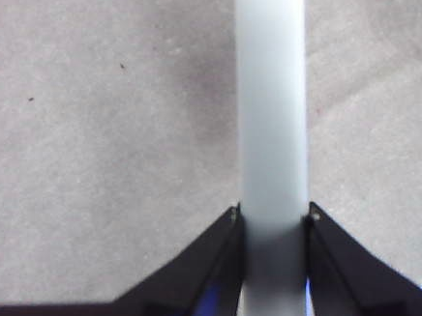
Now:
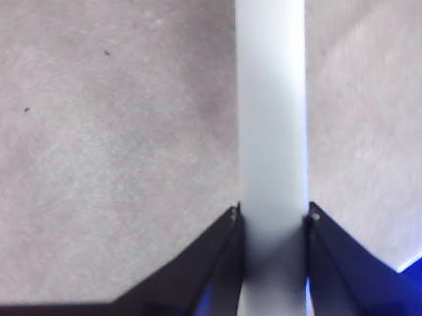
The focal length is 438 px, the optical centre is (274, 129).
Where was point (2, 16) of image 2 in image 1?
[32, 10]
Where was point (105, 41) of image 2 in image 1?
[124, 55]
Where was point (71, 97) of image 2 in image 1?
[77, 97]
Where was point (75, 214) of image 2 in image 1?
[50, 208]
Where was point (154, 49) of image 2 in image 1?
[167, 73]
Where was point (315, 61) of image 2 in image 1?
[309, 117]
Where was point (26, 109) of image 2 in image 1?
[30, 99]
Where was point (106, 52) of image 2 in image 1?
[122, 65]
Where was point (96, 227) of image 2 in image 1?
[67, 225]
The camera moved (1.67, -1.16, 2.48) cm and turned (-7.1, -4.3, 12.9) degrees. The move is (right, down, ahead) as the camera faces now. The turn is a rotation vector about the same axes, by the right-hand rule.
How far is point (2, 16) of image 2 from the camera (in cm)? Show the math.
Match in image 1: (32, 10)
Lens distortion: small
Without the rotation = (32, 10) rotated by (7.1, 4.3, -12.9) degrees = (40, 10)
Parallax in x = 40 − 2 = 38 px
Pixels from centre = 40 − 274 = -234 px
Depth = (focal length × move right − pixels from centre × move ahead) / parallax = (438 × 1.67 − (-234) × 2.48) / 38 = (731.46 − (-580.32)) / 38 = 1311.78 / 38 = 34.5 cm
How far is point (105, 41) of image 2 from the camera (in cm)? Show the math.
Match in image 1: (124, 55)
Lens distortion: small
Without the rotation = (124, 55) rotated by (7.1, 4.3, -12.9) degrees = (138, 33)
Parallax in x = 138 − 105 = 33 px
Pixels from centre = 138 − 274 = -136 px
Depth = (focal length × move right − pixels from centre × move ahead) / parallax = (438 × 1.67 − (-136) × 2.48) / 33 = (731.46 − (-337.28)) / 33 = 1068.74 / 33 = 32.4 cm
